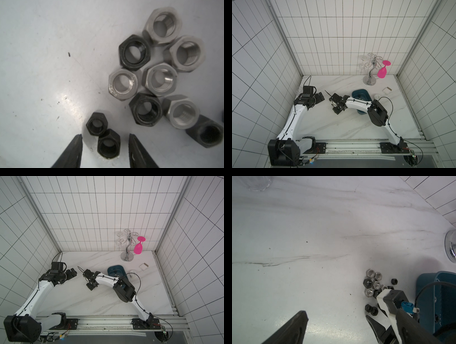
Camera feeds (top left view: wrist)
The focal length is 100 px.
Need depth of the neighbour at x=96, y=123 from the camera. Answer: Approx. 9.4 centimetres.
What's the depth of the spot at x=20, y=126 in this frame? Answer: Approx. 9.9 centimetres.
How far is the neighbour at x=96, y=123 to the spot at x=72, y=162? Answer: Approx. 3.5 centimetres.
The spot at x=45, y=35: more than 20 centimetres from the lens or not? (Y/N) Answer: N.
Less than 5 centimetres from the camera: is that where the spot at x=37, y=30 is? (Y/N) Answer: N.
distance the spot at x=20, y=126 and the spot at x=17, y=66 Answer: Approx. 5.9 centimetres.
